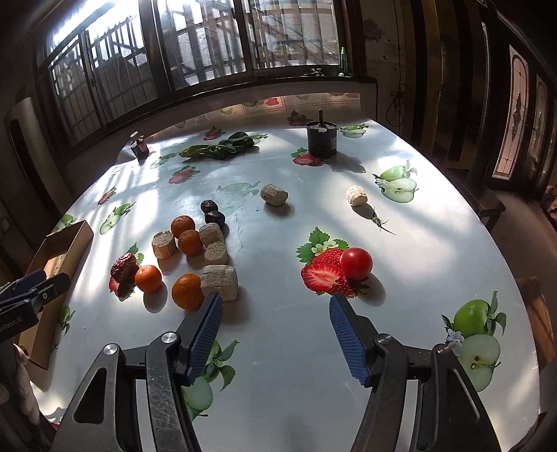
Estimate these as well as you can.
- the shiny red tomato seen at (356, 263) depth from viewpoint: 18 centimeters
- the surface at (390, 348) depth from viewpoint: 7 centimeters
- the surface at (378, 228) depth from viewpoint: 23 centimeters
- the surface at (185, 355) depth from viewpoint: 7 centimeters
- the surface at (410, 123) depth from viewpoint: 103 centimeters
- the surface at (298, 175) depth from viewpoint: 34 centimeters
